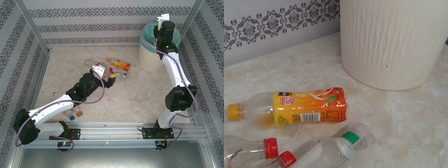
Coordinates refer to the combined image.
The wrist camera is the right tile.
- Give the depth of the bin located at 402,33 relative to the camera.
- 16.6 inches or so.
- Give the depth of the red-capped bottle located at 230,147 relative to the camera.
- 14.2 inches or so.
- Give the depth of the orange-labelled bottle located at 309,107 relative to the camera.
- 16.4 inches or so.
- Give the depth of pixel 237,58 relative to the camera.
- 23.2 inches or so.
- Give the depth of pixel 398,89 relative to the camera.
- 20.7 inches or so.
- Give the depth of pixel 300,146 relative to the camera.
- 16.5 inches or so.
